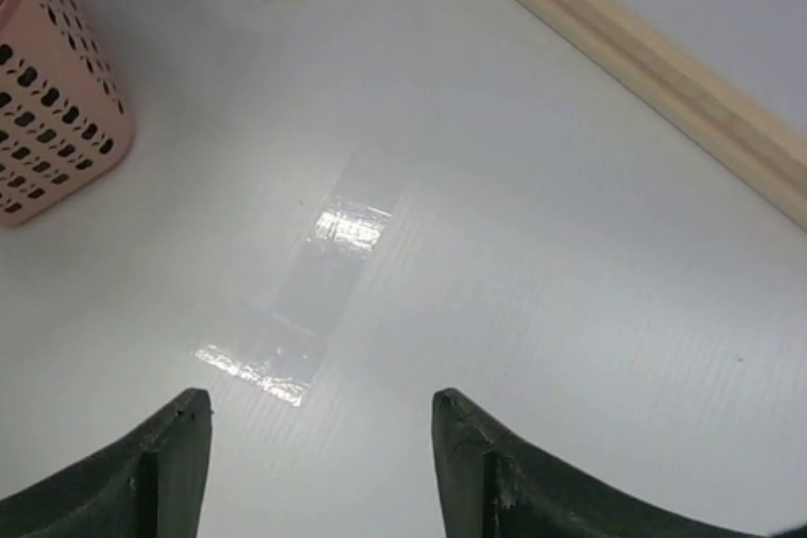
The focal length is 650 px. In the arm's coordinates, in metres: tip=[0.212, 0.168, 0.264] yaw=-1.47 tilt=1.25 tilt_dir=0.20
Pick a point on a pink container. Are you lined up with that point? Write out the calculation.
Pink container: pixel (4, 118)
Spot straight below the gripper: (447, 498)
Gap right in the picture ≈ -0.257 m
Gap up in the picture ≈ 0.239 m
Picture right, in the arm's axes = (cos(yaw), sin(yaw)) = (cos(-1.47), sin(-1.47)) = (0.101, -0.995)
Picture up, in the arm's axes = (-sin(yaw), cos(yaw)) = (0.995, 0.101)
Move = gap right × picture right + gap up × picture up = -0.257 × (0.101, -0.995) + 0.239 × (0.995, 0.101) = (0.212, 0.280) m
New position = tip + move = (0.212, 0.168) + (0.212, 0.280) = (0.424, 0.448) m
Length of the move = √(0.212² + 0.280²) = 0.351 m
Lined up (within 0.02 m)? 0.351 ≥ 0.02, so no
